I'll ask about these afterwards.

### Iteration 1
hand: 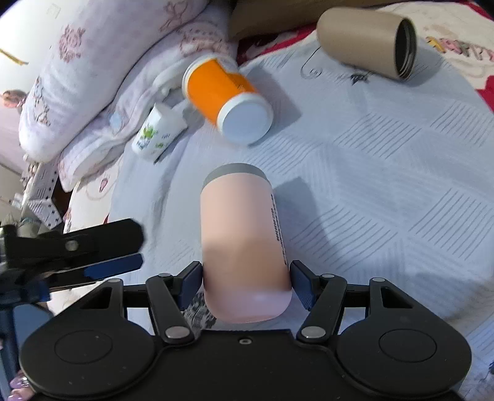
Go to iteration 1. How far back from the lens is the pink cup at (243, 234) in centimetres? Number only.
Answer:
13.1

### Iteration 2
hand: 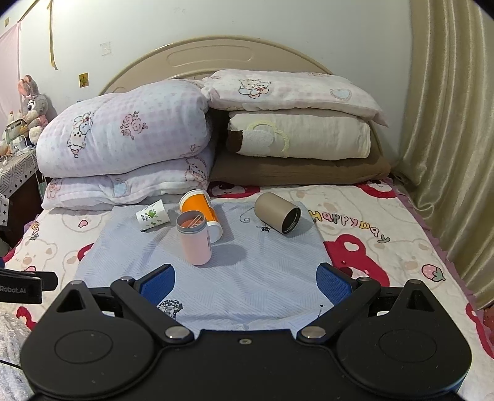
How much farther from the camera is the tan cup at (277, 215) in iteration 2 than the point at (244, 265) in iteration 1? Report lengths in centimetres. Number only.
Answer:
43.4
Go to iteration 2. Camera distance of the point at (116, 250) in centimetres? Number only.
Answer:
53.9
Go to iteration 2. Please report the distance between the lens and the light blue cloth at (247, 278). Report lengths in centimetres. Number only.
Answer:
48.1
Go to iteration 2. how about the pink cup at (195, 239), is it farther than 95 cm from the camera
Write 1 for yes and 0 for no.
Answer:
0
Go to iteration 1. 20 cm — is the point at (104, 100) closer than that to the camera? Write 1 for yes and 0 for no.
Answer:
0
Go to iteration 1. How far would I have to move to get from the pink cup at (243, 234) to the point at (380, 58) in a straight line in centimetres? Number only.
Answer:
21.7
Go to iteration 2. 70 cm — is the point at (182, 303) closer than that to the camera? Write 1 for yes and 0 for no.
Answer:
1
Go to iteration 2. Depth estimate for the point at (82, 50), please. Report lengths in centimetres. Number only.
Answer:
82.4
